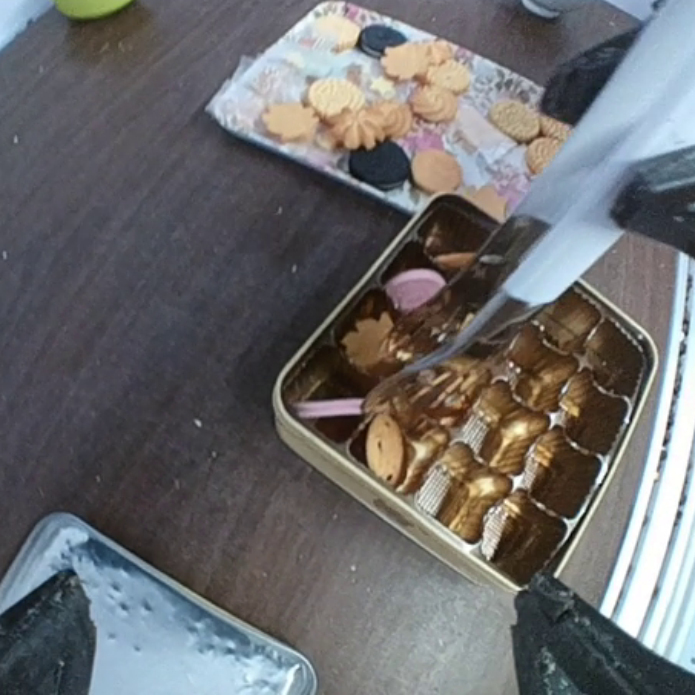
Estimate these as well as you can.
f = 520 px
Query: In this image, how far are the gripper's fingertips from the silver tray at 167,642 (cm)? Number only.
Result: 21.7
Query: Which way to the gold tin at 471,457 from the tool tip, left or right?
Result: right
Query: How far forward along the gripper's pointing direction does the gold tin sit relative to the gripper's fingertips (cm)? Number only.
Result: 15.2
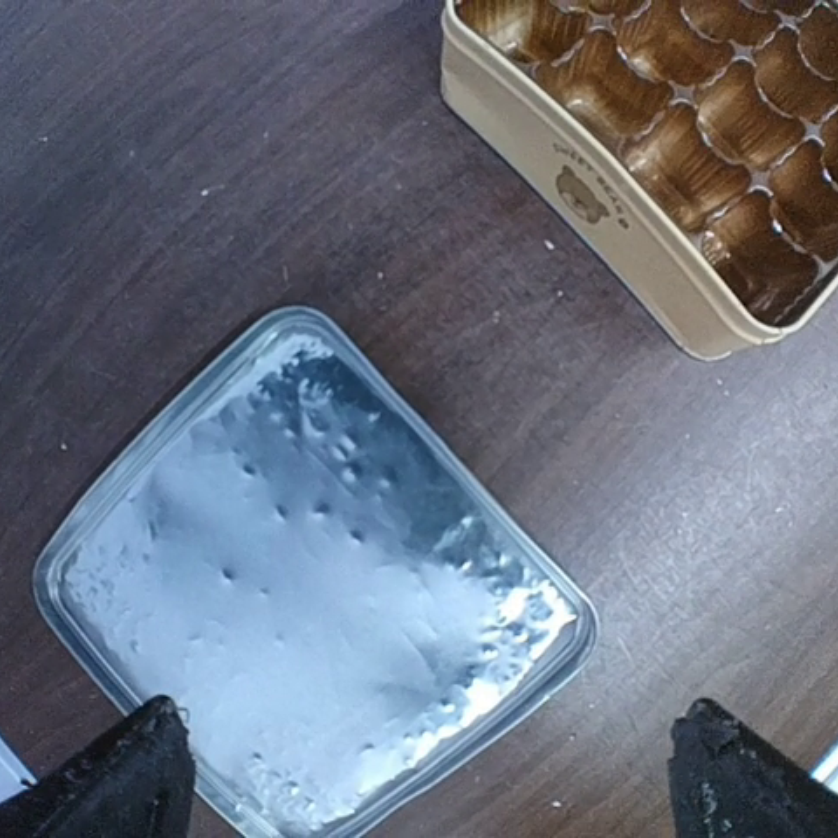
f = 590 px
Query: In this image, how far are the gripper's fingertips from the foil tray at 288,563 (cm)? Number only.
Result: 14.6
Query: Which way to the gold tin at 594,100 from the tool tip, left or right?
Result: right
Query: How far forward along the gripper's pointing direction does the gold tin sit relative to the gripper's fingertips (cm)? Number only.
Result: 19.4
